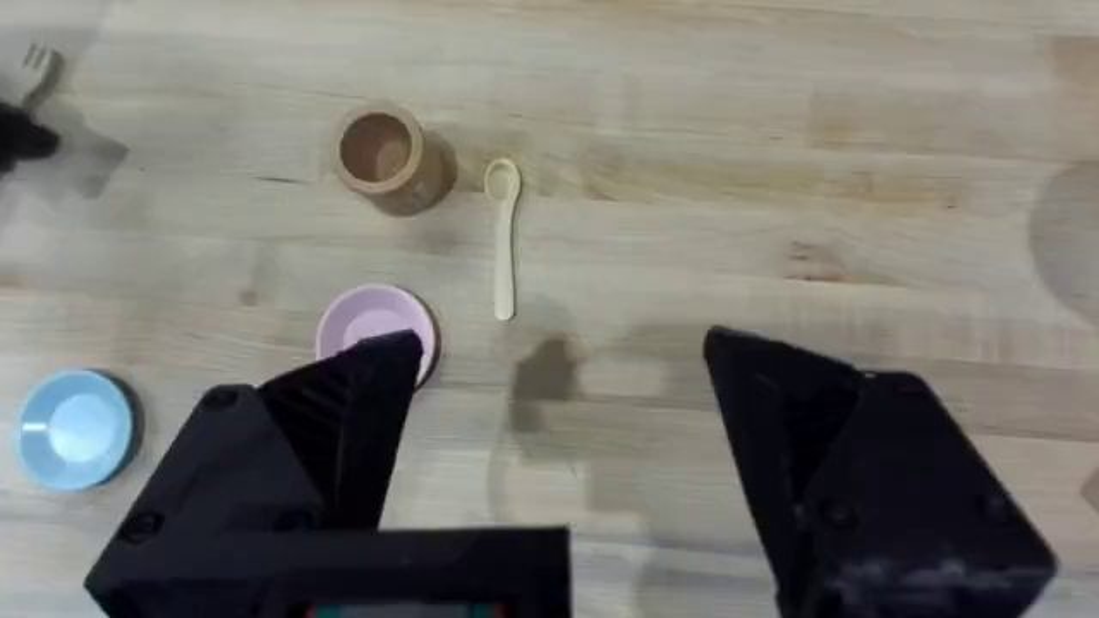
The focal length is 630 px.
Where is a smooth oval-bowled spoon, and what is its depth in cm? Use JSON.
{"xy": [502, 174], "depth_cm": 43.2}
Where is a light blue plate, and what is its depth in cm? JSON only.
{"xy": [74, 414], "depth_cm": 42.5}
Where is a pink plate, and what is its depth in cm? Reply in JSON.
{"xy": [375, 309], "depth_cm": 42.2}
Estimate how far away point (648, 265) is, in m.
0.42
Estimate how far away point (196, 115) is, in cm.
44.9
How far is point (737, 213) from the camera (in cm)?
42.4
